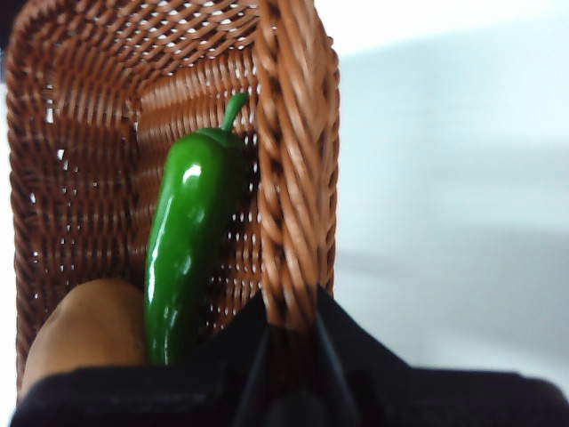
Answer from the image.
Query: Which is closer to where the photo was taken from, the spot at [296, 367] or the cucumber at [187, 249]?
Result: the spot at [296, 367]
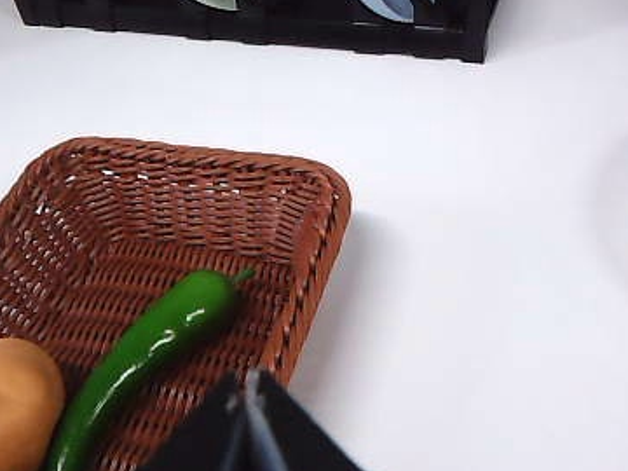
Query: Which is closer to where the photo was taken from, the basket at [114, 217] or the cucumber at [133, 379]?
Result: the cucumber
